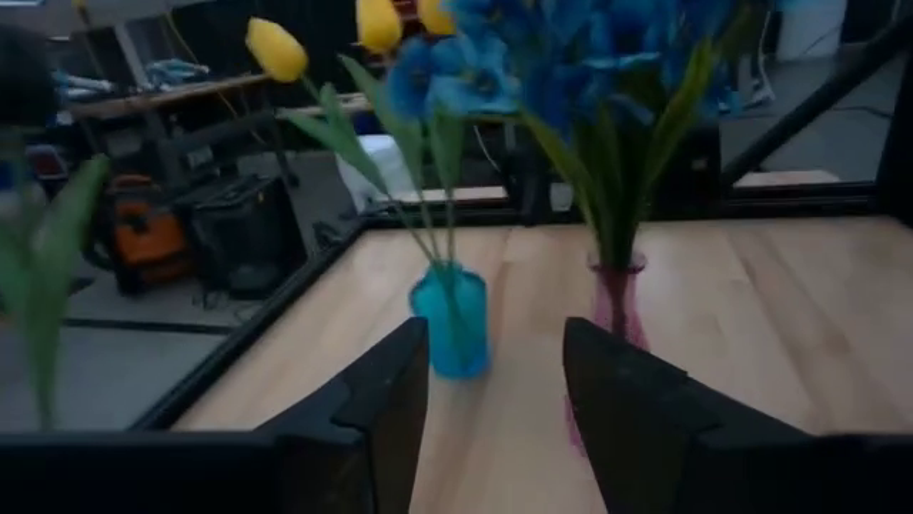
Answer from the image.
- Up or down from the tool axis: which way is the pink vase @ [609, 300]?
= down
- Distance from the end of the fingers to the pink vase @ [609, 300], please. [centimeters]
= 17.8
